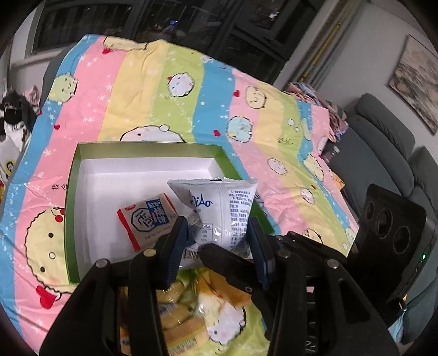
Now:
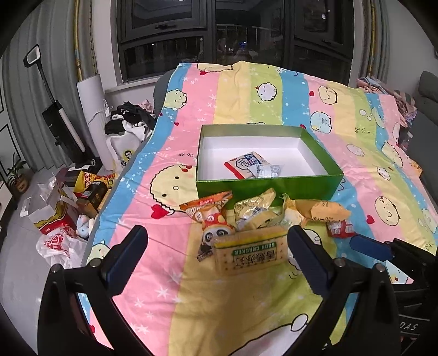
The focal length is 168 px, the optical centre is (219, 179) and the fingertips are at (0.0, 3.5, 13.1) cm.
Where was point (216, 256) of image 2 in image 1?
out of view
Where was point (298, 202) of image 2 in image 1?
[213, 276]
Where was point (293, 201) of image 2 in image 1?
[206, 275]
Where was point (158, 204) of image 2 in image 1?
[41, 286]
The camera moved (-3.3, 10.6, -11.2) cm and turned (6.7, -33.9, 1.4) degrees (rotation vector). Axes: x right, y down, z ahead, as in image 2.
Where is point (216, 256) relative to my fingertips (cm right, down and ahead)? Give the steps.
In image 1: out of view, so can't triangulate
Depth by eye ≈ 20.2 cm
Right of the camera ≈ -0.3 cm
Down from the camera ≈ 10.0 cm
Offset = (right, down, depth) - fingertips = (-0.3, 10.0, 20.2) - (0.0, 3.5, 13.1) = (-0.3, 6.5, 7.1) cm
Would the fingertips close on that exact spot? no
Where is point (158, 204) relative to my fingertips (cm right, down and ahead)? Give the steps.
In image 1: (41, 286)
Lens distortion: too large to triangulate
Depth by eye ≈ 28.3 cm
Right of the camera ≈ -10.8 cm
Down from the camera ≈ 4.6 cm
Offset = (right, down, depth) - fingertips = (-10.8, 4.6, 28.3) - (0.0, 3.5, 13.1) = (-10.8, 1.1, 15.2) cm
Would the fingertips close on that exact spot? no
